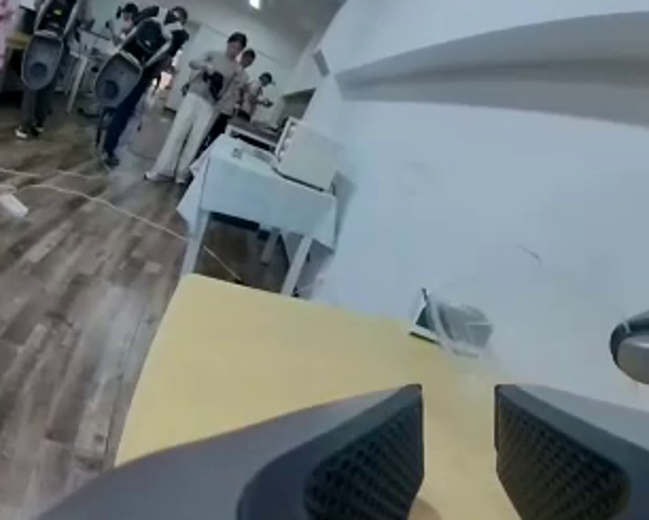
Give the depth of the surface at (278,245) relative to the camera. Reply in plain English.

2.856 m, roughly.

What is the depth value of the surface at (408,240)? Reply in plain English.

The depth is 1.063 m.

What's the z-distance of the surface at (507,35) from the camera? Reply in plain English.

0.616 m from the camera.

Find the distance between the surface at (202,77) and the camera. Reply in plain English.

The depth is 3.034 m.

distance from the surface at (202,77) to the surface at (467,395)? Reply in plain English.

Around 3.565 m.

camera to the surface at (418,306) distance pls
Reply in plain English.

About 0.617 m from the camera.

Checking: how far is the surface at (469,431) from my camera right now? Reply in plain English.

About 0.396 m.

